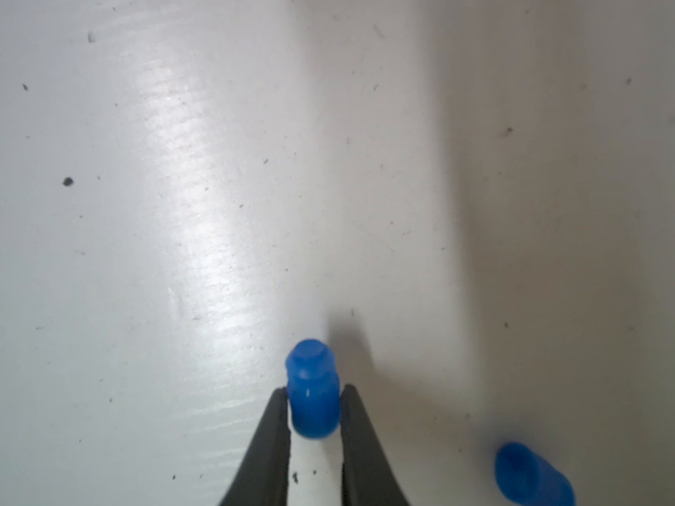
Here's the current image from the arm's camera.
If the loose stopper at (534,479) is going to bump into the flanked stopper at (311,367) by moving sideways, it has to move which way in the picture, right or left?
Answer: left
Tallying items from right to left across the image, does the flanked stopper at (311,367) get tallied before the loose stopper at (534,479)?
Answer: no
